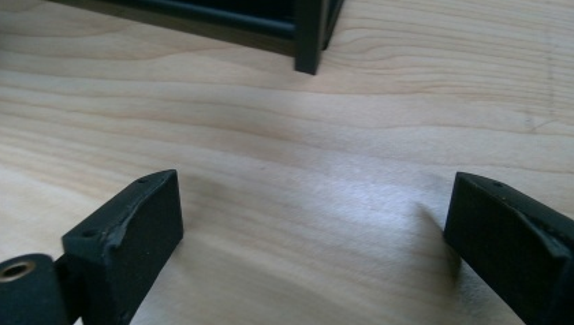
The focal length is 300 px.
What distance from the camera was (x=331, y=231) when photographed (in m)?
0.142

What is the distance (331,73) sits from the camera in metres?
0.174

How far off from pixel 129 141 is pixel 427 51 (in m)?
0.182

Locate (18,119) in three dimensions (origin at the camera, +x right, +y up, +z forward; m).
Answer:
(-0.160, 0.026, 0.175)

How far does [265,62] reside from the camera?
180 millimetres

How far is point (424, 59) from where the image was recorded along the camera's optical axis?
6.93 inches

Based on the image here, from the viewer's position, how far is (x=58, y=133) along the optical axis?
170mm

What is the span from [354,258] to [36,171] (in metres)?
0.176

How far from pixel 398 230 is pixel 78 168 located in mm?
170

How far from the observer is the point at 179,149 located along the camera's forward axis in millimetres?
162

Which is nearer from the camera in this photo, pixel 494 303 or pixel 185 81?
pixel 494 303

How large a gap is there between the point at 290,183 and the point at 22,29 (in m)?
0.213

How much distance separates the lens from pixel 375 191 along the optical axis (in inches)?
5.79

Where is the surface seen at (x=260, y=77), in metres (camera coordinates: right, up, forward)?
(-0.016, 0.050, 0.175)

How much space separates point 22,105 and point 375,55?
21.6cm

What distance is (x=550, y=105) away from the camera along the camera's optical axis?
6.33 inches

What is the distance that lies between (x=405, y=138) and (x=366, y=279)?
0.073 metres

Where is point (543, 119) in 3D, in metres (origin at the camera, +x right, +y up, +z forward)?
(0.136, 0.023, 0.157)

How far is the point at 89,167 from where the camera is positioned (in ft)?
0.528
